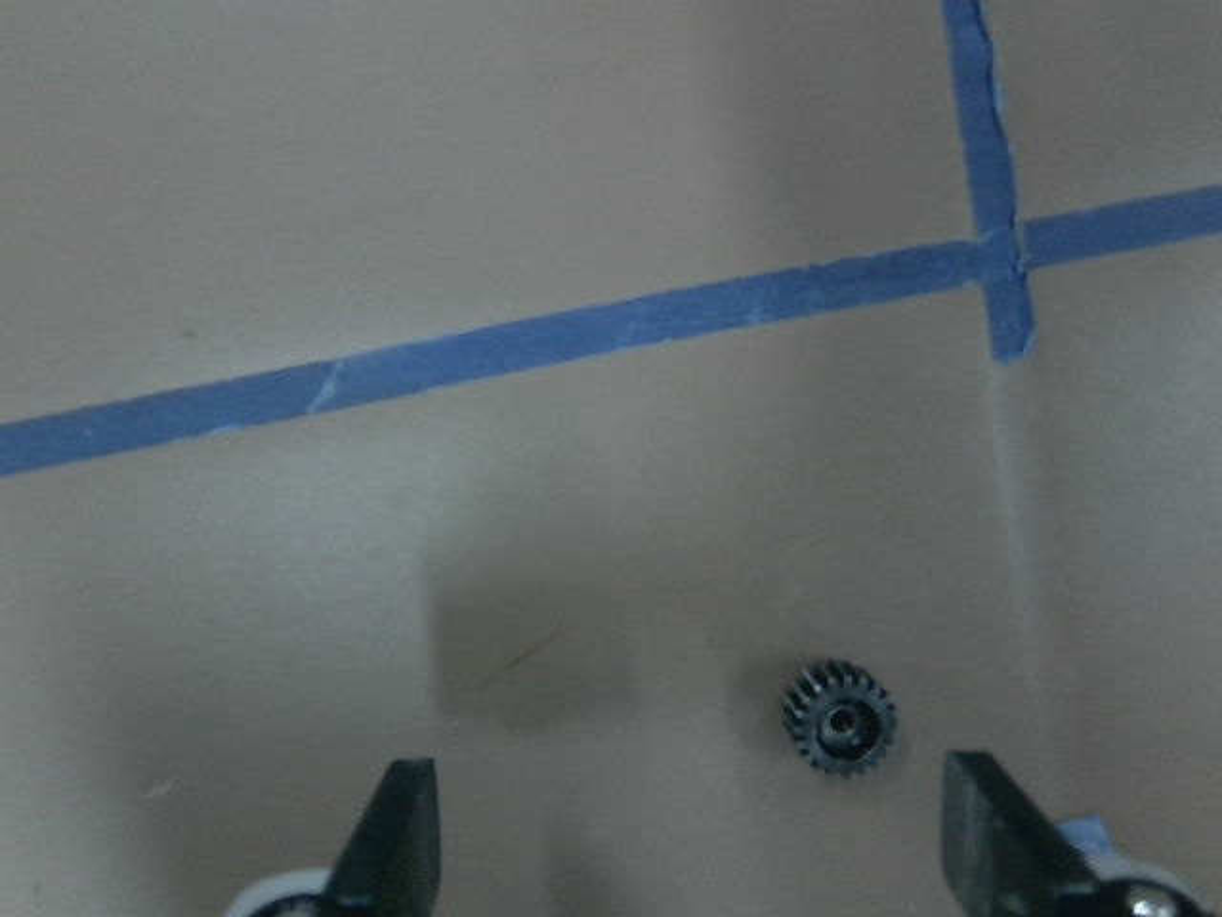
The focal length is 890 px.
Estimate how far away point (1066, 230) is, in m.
0.18
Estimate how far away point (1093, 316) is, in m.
0.18
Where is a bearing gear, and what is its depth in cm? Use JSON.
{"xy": [842, 721], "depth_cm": 18.6}
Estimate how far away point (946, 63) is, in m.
0.18
